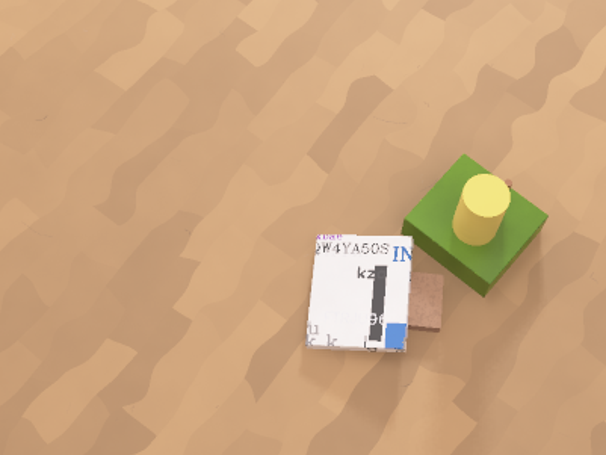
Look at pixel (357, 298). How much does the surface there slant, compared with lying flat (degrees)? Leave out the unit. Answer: 12
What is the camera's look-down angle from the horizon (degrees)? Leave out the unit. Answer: 67
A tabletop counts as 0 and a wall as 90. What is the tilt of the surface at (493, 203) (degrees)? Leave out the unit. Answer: 0
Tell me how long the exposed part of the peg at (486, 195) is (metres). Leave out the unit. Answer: 0.051
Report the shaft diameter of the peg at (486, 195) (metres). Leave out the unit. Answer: 0.032
